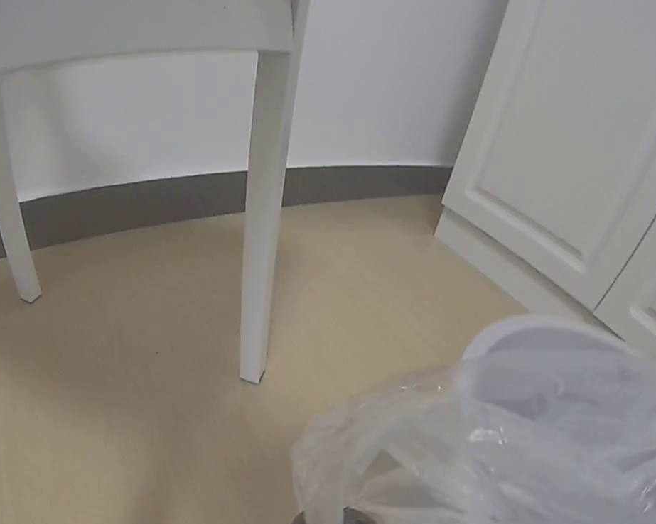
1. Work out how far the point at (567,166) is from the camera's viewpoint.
567 mm
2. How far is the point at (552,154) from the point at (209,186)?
635 mm
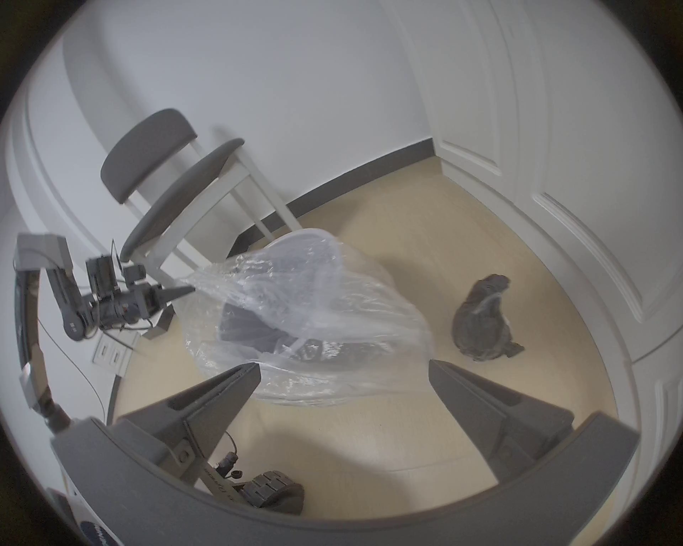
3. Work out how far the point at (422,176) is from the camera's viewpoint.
676 mm
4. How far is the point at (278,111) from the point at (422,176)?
649 mm
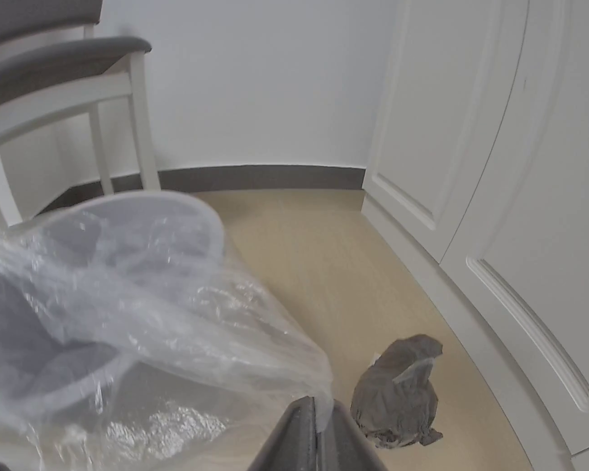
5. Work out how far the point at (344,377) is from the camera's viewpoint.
294 mm
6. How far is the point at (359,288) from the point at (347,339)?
136 mm
